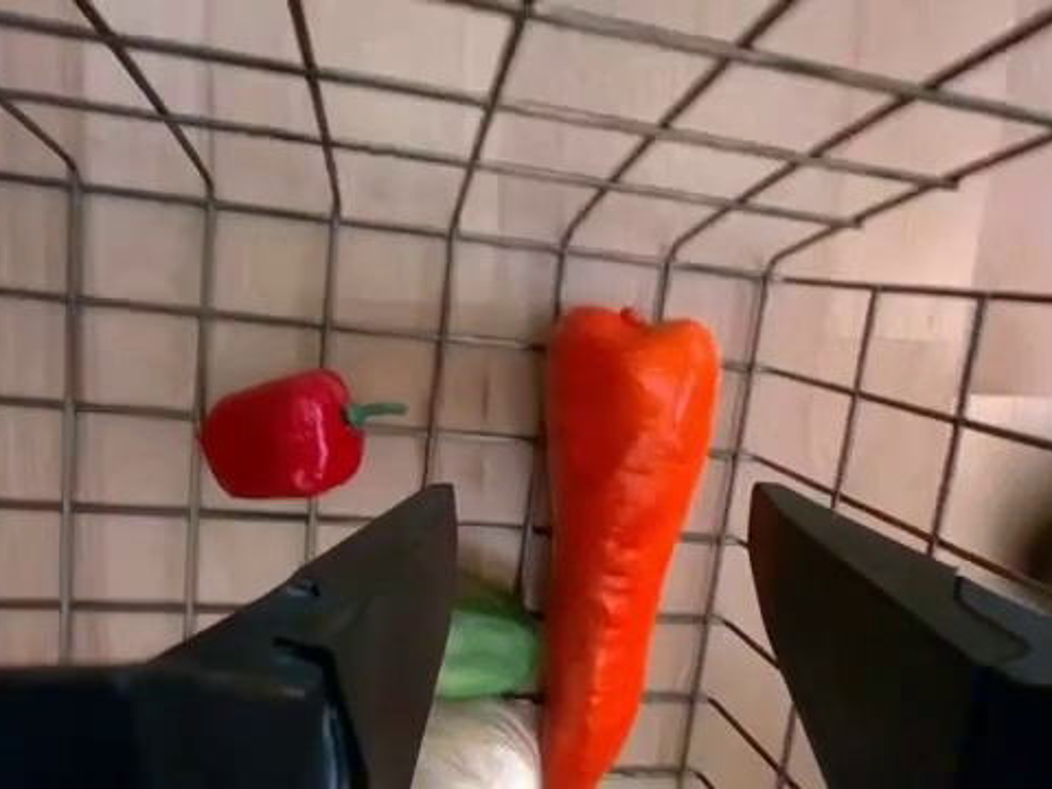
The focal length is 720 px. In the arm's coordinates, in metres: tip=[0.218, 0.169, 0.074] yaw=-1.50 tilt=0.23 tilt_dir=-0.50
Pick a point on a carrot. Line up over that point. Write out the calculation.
Carrot: at (621, 505)
Where the gripper would land: (556, 428)
Offset right in the picture ≈ 0.015 m
Offset up in the picture ≈ -0.017 m
Picture right, in the arm's axes = (cos(yaw), sin(yaw)) = (cos(-1.50), sin(-1.50)) = (0.071, -0.997)
Picture up, in the arm's axes = (-sin(yaw), cos(yaw)) = (0.997, 0.071)
Move = offset right × picture right + offset up × picture up = 0.015 × (0.071, -0.997) + (-0.017) × (0.997, 0.071) = (-0.016, -0.016) m
New position = tip + move = (0.218, 0.169) + (-0.016, -0.016) = (0.202, 0.153) m
Distance to move = √((-0.016)² + (-0.016)²) = 0.023 m
Already lined up (within 0.02 m)? 0.023 ≥ 0.02, so no
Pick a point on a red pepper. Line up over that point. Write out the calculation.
Red pepper: at (281, 430)
Where the gripper would land: (556, 428)
Offset right in the picture ≈ -0.063 m
Offset up in the picture ≈ 0.001 m
Picture right, in the arm's axes = (cos(yaw), sin(yaw)) = (cos(-1.50), sin(-1.50)) = (0.071, -0.997)
Picture up, in the arm's axes = (-sin(yaw), cos(yaw)) = (0.997, 0.071)
Move = offset right × picture right + offset up × picture up = -0.063 × (0.071, -0.997) + 0.001 × (0.997, 0.071) = (-0.003, 0.063) m
New position = tip + move = (0.218, 0.169) + (-0.003, 0.063) = (0.215, 0.232) m
Distance to move = √((-0.003)² + 0.063²) = 0.063 m
Already lined up (within 0.02 m)? 0.063 ≥ 0.02, so no
